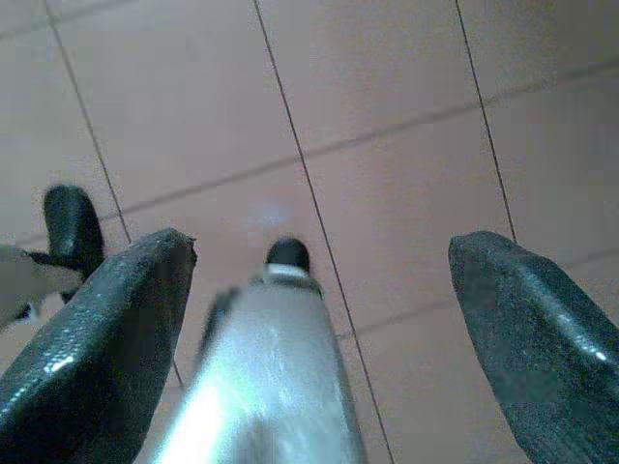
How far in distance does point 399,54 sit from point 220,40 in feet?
0.916

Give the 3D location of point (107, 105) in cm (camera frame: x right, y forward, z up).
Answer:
(-31.1, 60.3, 18.6)

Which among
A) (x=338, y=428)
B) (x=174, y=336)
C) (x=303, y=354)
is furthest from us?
(x=303, y=354)

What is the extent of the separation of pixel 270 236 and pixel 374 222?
0.170 metres

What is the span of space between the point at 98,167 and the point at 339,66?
410 mm

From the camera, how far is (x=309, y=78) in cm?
60.8

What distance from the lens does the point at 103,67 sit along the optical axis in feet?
1.961

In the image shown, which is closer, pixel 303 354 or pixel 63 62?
pixel 303 354

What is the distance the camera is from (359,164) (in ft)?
2.045

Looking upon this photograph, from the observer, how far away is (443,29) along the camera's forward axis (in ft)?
2.000

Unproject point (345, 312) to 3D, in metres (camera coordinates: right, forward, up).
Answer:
(0.061, 0.643, -0.143)

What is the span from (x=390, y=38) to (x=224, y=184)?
34.5cm

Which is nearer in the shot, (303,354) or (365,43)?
(303,354)

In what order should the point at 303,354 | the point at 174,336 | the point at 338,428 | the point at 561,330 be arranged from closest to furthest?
the point at 561,330 < the point at 174,336 < the point at 338,428 < the point at 303,354

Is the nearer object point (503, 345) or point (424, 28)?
point (503, 345)

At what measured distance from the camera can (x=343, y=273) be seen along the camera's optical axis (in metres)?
0.637

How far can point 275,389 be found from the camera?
0.144 meters

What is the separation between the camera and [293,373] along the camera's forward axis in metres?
0.154

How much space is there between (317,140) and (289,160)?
0.055m

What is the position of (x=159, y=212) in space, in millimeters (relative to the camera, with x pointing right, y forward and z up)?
(-237, 618, 22)

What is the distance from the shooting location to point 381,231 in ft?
2.081

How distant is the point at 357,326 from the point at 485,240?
584 millimetres

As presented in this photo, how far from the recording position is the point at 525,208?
2.095ft
